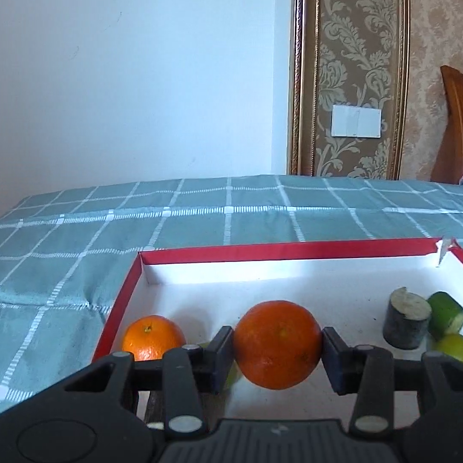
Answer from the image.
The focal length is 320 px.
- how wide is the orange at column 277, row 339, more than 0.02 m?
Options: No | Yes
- Yes
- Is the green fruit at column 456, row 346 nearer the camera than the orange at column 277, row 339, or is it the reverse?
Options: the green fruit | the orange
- the orange
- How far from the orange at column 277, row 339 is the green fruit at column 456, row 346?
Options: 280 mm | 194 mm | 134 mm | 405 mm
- 134 mm
